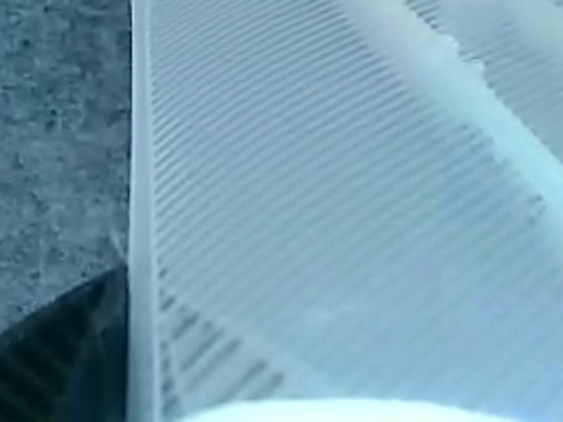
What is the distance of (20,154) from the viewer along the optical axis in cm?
25.1

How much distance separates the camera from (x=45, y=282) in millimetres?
252

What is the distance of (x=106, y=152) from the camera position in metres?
0.253

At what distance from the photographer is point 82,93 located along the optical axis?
9.89 inches

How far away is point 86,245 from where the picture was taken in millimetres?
253

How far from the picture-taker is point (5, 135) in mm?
250

